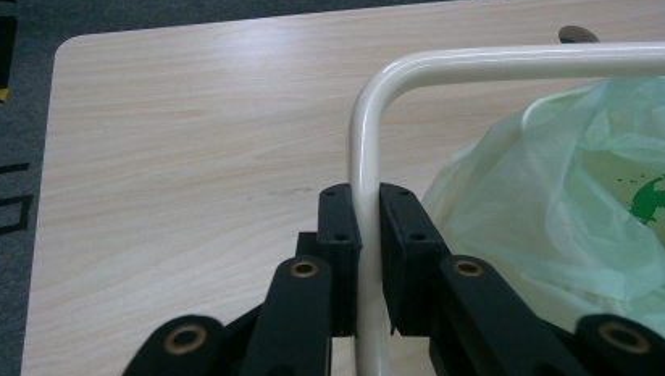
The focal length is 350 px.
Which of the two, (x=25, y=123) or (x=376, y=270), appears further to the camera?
(x=25, y=123)

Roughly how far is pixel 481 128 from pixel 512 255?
227 mm

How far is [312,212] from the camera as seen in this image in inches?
11.05

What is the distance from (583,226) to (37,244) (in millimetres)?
333

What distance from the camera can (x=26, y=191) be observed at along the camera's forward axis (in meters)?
0.904

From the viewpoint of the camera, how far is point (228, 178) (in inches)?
11.30

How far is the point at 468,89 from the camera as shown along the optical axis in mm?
353

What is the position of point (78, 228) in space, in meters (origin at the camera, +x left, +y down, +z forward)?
(0.189, 0.030, 0.259)

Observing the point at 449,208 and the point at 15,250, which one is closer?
the point at 449,208

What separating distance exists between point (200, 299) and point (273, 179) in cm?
10.5

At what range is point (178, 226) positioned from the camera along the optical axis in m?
0.266

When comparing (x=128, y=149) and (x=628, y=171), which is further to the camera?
(x=128, y=149)

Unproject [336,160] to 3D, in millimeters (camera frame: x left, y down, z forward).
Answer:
(-3, -24, 303)

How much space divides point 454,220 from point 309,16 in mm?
306

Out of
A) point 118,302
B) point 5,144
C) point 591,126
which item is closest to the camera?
point 591,126

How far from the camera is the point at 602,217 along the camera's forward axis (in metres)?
0.144

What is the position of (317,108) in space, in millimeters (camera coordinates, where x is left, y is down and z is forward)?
(14, -73, 325)

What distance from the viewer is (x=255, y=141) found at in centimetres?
30.5

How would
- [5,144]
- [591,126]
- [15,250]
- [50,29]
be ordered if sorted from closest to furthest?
[591,126]
[15,250]
[5,144]
[50,29]

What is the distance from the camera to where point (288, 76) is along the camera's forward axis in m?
0.339

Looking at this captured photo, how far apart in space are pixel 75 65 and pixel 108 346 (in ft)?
0.834

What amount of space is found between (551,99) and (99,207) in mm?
304

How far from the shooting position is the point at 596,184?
0.151m
